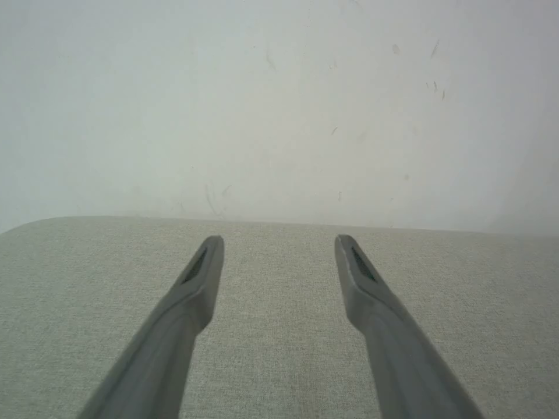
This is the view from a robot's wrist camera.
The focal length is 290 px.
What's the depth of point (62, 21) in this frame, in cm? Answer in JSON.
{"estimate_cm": 44}

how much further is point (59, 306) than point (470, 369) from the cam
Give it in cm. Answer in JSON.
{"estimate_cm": 6}

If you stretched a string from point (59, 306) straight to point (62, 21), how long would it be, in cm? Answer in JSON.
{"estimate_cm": 45}

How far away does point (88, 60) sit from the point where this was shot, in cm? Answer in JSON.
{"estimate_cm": 47}

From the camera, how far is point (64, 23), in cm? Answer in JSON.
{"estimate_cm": 44}

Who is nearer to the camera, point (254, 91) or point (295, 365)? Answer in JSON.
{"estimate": "point (295, 365)"}

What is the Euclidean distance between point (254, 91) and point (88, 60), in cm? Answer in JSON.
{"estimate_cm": 28}

